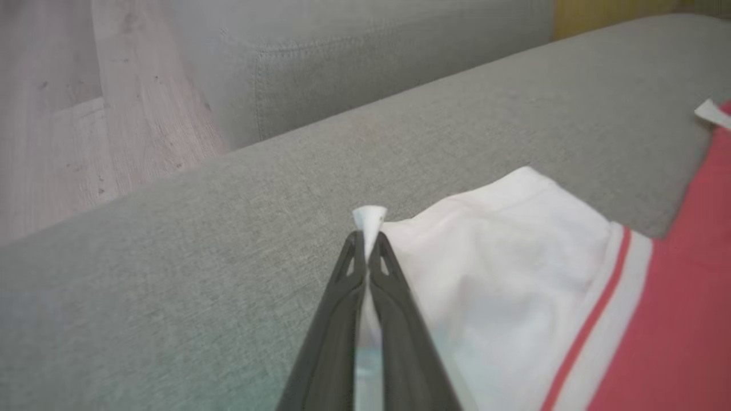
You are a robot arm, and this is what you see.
camera-to-point at (189, 233) distance: 14.0 cm
relative depth the point at (543, 149) wrt the point at (395, 273): 8.8 cm
farthest of the point at (211, 348) and the point at (148, 138): The point at (148, 138)
camera range to the point at (92, 133): 63.4 cm
Euclidean the point at (92, 133)–the point at (211, 348): 82.7 cm
the point at (64, 159) range from camera: 59.3 cm
the point at (395, 273) / the point at (189, 233) distance: 11.3 cm
